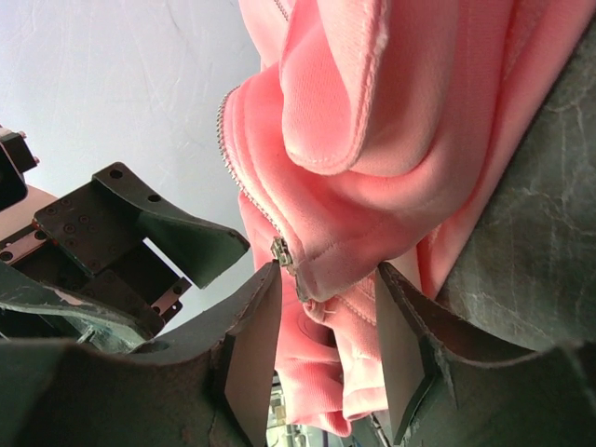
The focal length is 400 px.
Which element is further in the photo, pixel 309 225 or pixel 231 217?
pixel 231 217

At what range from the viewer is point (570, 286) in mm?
97

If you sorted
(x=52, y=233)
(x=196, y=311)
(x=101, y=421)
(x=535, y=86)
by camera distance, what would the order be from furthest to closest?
(x=196, y=311) → (x=52, y=233) → (x=535, y=86) → (x=101, y=421)

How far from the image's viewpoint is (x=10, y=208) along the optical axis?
0.26m

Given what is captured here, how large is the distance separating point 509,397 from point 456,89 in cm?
7.5

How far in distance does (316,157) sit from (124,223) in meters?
0.19

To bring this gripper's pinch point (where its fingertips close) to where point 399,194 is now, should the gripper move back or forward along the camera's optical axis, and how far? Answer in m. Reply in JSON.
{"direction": "back", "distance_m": 0.034}

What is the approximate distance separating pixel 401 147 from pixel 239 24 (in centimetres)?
69.5

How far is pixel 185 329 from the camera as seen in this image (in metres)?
0.09

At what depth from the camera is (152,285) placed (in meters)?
0.28

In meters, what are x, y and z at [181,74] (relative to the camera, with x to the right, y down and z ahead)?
(-0.198, -0.254, 0.707)

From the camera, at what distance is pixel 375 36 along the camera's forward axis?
0.08m

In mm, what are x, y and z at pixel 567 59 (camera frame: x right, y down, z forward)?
(62, -38, 87)

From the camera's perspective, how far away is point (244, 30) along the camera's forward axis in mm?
703

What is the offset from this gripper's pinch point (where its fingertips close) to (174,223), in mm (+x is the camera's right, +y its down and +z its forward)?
(-82, -17, 89)

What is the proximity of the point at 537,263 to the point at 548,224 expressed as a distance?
0.01 metres

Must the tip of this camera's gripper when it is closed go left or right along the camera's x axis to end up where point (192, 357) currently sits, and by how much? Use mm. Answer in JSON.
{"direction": "left", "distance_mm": 28}

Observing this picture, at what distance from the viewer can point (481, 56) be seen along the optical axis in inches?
3.71

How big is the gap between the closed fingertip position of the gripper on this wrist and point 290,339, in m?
0.22

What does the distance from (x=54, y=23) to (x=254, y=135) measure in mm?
700

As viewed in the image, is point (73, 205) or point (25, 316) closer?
point (25, 316)

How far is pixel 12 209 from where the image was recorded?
0.858 feet

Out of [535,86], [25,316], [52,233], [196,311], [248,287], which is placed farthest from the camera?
[196,311]

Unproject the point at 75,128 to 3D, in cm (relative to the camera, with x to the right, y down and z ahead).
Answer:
(-36.8, -15.8, 70.2)

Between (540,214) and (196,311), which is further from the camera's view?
(196,311)

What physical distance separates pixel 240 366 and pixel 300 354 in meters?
0.28

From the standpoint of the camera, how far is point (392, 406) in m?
0.10
